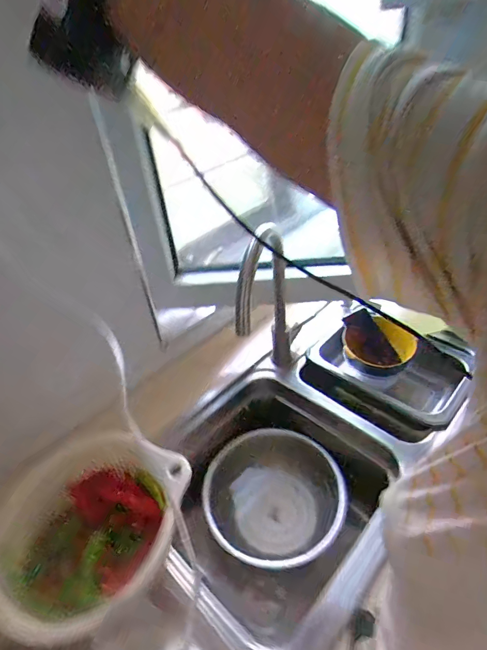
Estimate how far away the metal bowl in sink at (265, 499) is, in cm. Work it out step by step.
Edges: (201, 499), (348, 499)
Real span ≈ 29.5 cm
Span in the image = 348 - 201 = 147 px
Focal length ≈ 380 px
Depth = focal length × real span / span in the image = 380 × 29.5 / 147 = 76.3 cm
